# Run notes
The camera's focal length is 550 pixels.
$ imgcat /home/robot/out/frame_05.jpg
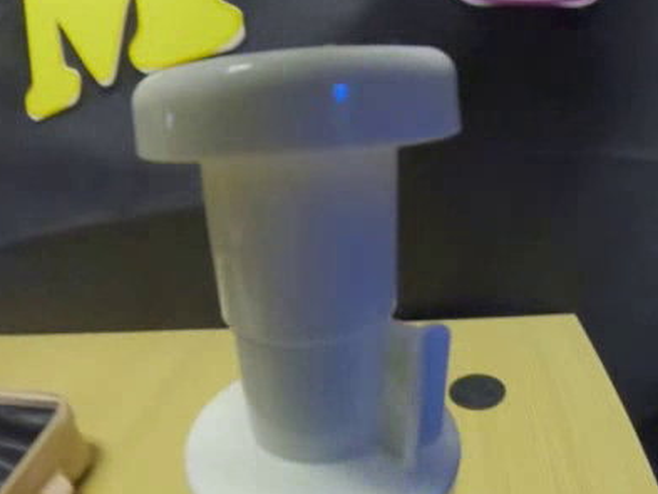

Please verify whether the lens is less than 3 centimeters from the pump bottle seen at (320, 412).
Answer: no
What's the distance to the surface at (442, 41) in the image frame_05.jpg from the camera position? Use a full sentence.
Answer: The surface at (442, 41) in the image frame_05.jpg lies at roughly 56.6 centimeters from the camera.
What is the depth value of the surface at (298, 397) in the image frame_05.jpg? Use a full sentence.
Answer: The estimated depth of the surface at (298, 397) in the image frame_05.jpg from the camera is 7.4 centimeters.
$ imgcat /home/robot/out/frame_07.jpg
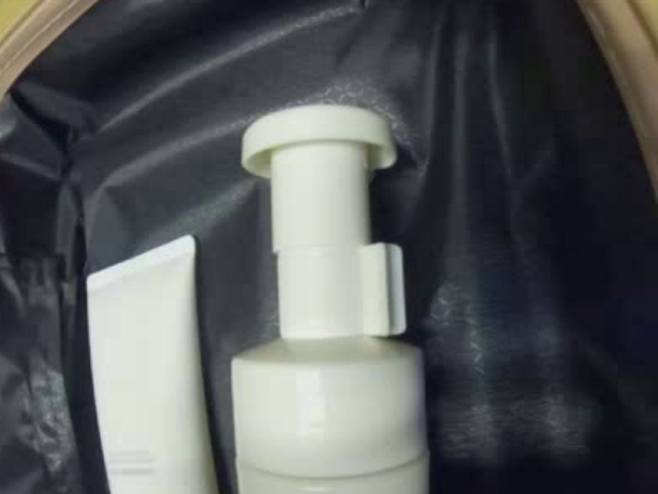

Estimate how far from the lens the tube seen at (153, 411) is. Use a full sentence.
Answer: From the look of it, the tube seen at (153, 411) is 18.6 centimeters from the camera.
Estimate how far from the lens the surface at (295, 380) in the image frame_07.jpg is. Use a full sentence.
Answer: From the look of it, the surface at (295, 380) in the image frame_07.jpg is 9.8 centimeters from the camera.
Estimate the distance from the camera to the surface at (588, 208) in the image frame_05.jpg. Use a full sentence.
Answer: The camera depth at the surface at (588, 208) in the image frame_05.jpg is 61.6 centimeters.
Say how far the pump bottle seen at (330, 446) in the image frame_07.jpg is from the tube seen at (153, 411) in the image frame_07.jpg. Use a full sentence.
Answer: The 3D distance between the pump bottle seen at (330, 446) in the image frame_07.jpg and the tube seen at (153, 411) in the image frame_07.jpg comes to 11.5 centimeters.
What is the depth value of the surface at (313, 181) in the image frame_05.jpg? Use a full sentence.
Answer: From the look of it, the surface at (313, 181) in the image frame_05.jpg is 6.4 centimeters from the camera.
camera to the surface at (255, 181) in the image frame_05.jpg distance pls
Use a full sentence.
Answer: The distance from the camera to the surface at (255, 181) in the image frame_05.jpg is 6.5 centimeters.
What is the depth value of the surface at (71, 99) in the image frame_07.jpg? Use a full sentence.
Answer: Seen from the camera, the surface at (71, 99) in the image frame_07.jpg lies at a depth of 25.2 centimeters.
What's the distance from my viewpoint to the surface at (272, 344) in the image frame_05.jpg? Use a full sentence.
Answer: The range from the camera to the surface at (272, 344) in the image frame_05.jpg is 7.2 centimeters.
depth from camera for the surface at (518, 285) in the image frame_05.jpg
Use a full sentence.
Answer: Relative to the camera, the surface at (518, 285) in the image frame_05.jpg sits at a depth of 67.7 centimeters.
